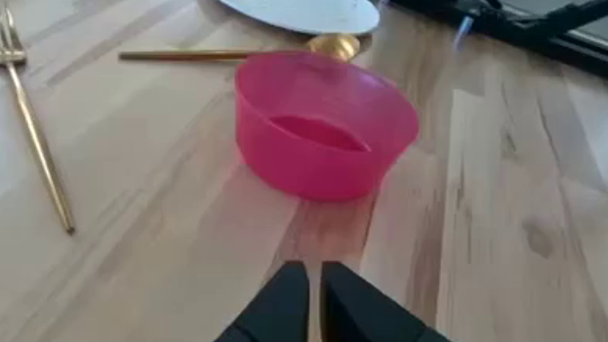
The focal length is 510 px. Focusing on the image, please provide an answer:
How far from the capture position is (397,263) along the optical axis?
11.38 inches

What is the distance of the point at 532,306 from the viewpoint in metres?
0.290

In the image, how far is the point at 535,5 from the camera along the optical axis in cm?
68.2

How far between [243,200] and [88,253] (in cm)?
9.3

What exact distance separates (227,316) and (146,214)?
7.4cm

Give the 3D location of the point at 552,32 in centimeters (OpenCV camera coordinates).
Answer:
(31.4, -17.5, 66.7)

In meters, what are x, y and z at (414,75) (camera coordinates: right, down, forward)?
(0.109, -0.094, 0.513)

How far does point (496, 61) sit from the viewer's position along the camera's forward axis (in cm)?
61.3

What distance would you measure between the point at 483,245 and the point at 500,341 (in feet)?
0.241

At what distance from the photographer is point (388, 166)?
1.032 feet

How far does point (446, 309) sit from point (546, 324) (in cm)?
6.1

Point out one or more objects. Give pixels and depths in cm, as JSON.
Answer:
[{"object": "bowl", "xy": [322, 125], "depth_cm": 38.1}]

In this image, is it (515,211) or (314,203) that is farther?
(515,211)

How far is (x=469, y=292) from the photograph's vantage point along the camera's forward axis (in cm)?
28.5

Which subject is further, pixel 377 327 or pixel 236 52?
pixel 236 52

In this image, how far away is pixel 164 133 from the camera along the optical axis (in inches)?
12.78

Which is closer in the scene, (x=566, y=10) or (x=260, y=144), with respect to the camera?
(x=260, y=144)

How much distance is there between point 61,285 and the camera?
216 millimetres
